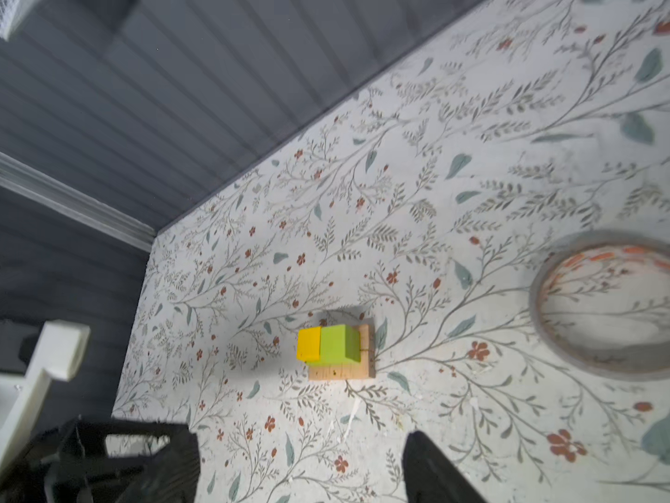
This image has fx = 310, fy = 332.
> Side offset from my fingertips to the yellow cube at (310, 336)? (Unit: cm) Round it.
1 centimeter right.
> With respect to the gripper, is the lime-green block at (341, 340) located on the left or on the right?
Right.
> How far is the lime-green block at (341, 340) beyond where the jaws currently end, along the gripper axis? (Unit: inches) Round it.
About 7 inches.
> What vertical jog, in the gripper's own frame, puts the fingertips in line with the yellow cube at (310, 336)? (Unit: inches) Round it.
In the gripper's own frame, the vertical correction needed to align with the yellow cube at (310, 336) is 5 inches down.
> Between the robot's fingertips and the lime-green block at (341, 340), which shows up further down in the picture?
In the picture, the robot's fingertips appear further down.
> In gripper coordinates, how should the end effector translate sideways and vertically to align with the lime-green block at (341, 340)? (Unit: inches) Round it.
It's 2 inches to the right and 4 inches down.
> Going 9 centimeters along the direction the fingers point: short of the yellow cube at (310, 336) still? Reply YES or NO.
YES.
